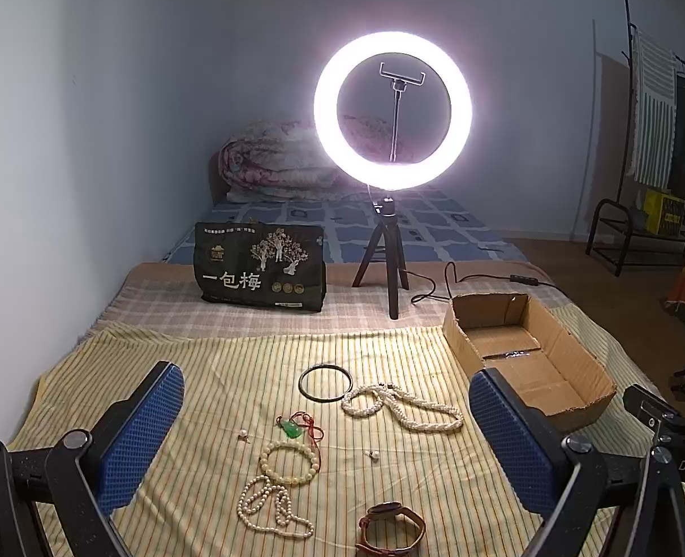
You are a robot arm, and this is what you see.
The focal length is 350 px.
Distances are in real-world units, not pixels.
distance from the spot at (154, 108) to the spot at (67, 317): 563mm
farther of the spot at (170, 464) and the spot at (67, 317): the spot at (67, 317)
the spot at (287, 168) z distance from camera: 1257mm
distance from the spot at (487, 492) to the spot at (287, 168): 1210mm
